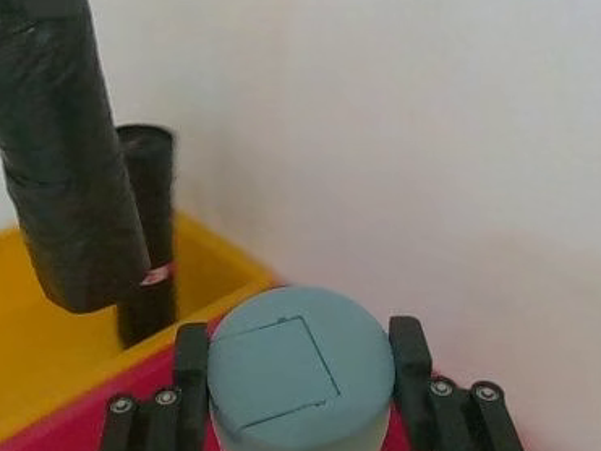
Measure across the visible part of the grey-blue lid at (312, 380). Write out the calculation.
True span ≈ 4.6 cm
Edge pixels: (209, 386), (394, 377)
Apparent span = sqrt((394 - 209)^2 + (386 - 377)^2) = 185 px
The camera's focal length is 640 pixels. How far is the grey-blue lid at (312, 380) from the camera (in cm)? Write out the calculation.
Depth = focal length * true span / apparent span = 640 * 4.6 / 185 = 15.9 cm
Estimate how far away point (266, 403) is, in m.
0.15
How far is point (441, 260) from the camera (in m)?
0.34
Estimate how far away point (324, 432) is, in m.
0.15
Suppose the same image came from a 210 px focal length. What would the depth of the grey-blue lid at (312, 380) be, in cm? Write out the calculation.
Depth = focal length * true span / apparent span = 210 * 4.6 / 185 = 5.2 cm
